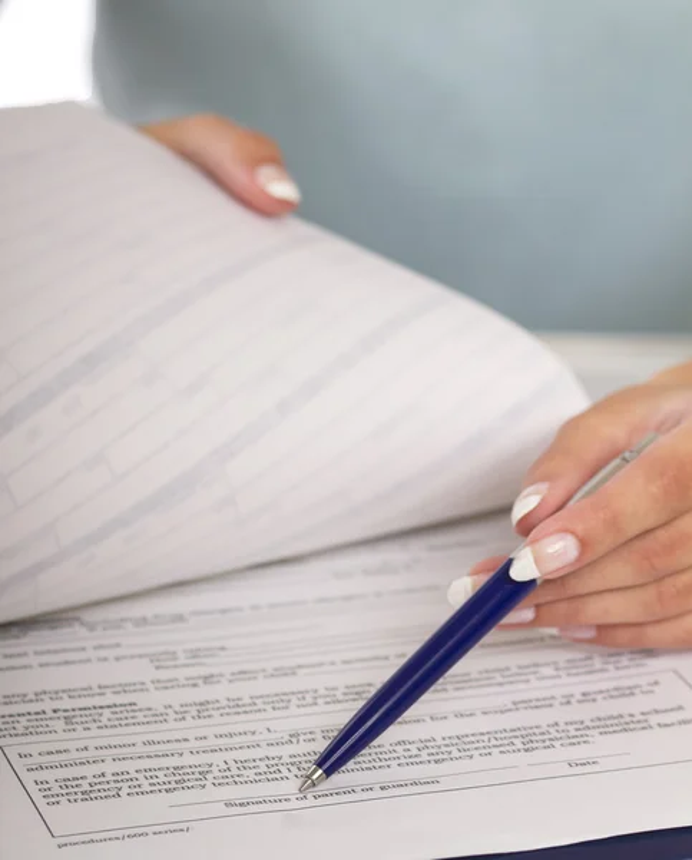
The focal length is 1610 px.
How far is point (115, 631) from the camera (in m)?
0.411
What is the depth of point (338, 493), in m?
0.446
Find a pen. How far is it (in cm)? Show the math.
Position in the image: (443, 648)
Endpoints: (305, 789), (652, 433)
Size in the image = sqrt((652 - 305)^2 + (789 - 433)^2) = 497 px
Physical size ≈ 11.5 cm
Distance from the camera = focal length * physical size / size in the image = 1610 * 11.5 / 497 = 37.3 cm
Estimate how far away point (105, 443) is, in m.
0.416
